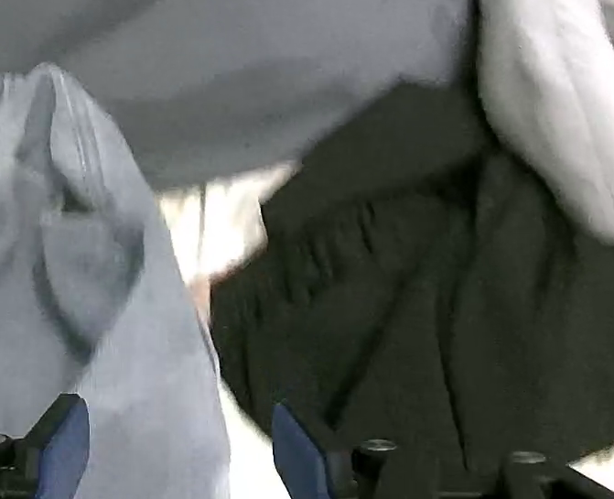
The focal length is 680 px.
The point at (247, 476) sits 32.7 cm from the camera.
The point at (446, 302) has a depth from the camera of 35.8 cm.
The depth of the point at (485, 173) is 37.8 cm.
From the lens, the point at (405, 187) is about 38.2 cm away.
Measured in 3D, the distance from the point at (572, 154) to the point at (321, 375) is 18.2 cm.
From the look of it, the point at (572, 154) is 35.5 cm from the camera.
